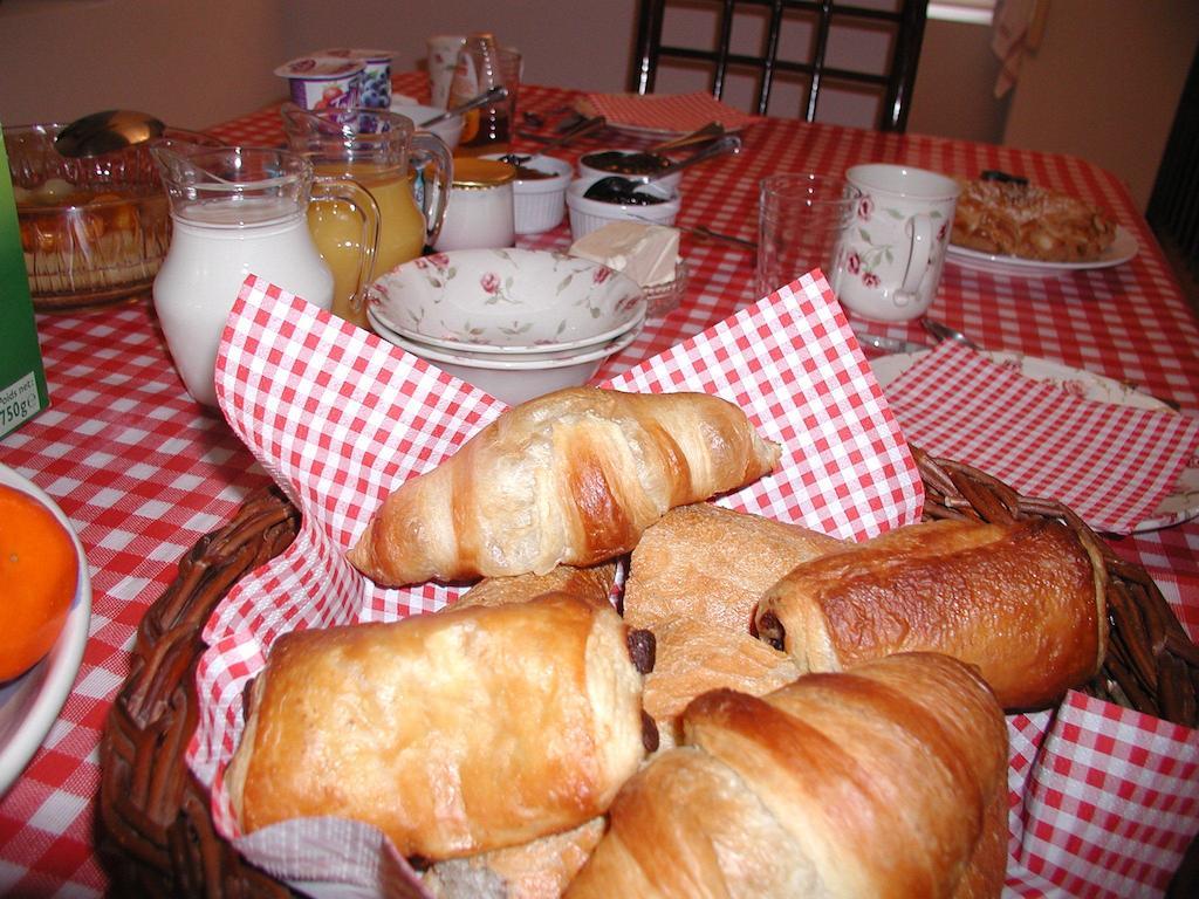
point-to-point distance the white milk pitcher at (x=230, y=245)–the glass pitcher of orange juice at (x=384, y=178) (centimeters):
14.5
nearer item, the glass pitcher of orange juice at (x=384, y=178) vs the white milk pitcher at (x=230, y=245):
white milk pitcher
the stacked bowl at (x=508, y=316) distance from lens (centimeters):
72.9
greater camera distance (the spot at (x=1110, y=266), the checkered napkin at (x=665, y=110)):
checkered napkin at (x=665, y=110)
